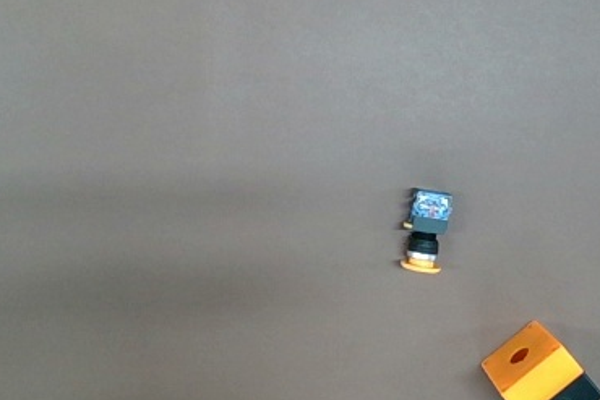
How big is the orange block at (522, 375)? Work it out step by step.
Actual span ~ 7.2 cm
Edges: (500, 394), (561, 343)
Apparent span = sqrt((561 - 500)**2 + (394 - 343)**2) = 80 px
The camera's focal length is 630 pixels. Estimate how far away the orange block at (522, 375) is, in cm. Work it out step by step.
Depth = focal length * actual span / apparent span = 630 * 7.2 / 80 = 56.7 cm
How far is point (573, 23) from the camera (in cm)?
59.0
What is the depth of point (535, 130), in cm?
60.4
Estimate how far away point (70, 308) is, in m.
0.61
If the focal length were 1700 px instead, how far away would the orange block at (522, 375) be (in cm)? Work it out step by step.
Depth = focal length * actual span / apparent span = 1700 * 7.2 / 80 = 153.0 cm
